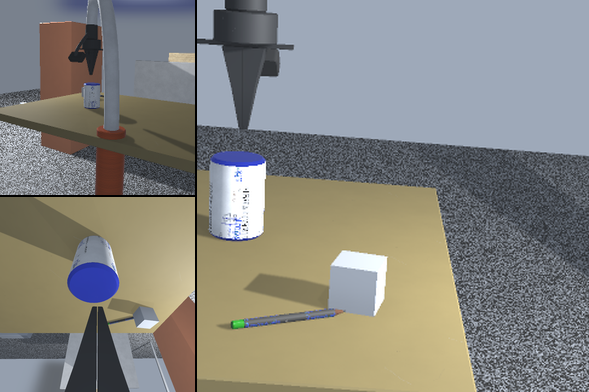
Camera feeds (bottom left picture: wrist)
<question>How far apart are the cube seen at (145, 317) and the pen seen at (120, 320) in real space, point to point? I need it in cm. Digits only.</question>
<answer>10.9</answer>
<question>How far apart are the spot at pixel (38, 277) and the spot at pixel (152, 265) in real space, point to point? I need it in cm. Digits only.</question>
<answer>28.6</answer>
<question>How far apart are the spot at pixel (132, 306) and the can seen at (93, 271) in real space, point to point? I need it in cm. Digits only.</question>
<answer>27.5</answer>
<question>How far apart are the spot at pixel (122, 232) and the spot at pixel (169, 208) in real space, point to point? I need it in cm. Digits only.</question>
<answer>8.0</answer>
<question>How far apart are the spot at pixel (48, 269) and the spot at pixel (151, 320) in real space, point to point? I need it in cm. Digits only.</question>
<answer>33.1</answer>
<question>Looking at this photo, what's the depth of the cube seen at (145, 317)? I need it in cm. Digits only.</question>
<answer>32.5</answer>
